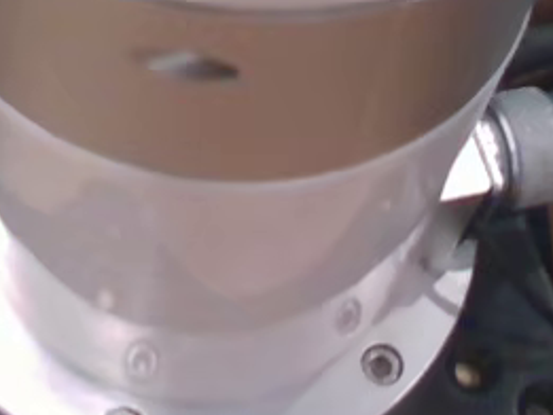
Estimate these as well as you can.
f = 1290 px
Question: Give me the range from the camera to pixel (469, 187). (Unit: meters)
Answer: 0.250

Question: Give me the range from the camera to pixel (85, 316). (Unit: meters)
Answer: 0.238

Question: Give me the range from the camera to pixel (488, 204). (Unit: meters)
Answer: 0.259

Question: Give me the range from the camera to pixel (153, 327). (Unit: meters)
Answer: 0.230

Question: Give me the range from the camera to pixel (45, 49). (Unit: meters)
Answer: 0.155

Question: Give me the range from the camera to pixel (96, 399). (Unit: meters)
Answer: 0.261

